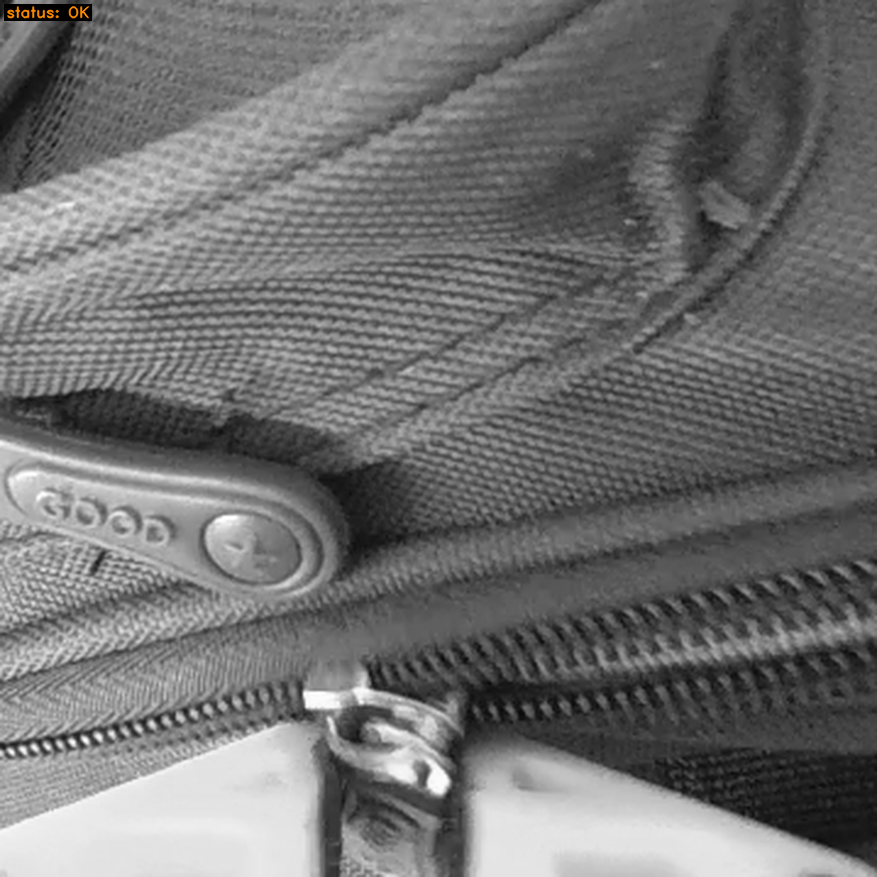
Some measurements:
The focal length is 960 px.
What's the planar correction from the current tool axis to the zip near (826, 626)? Right by 3.4 cm, up by 2.4 cm
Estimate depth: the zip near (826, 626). 7.6 cm
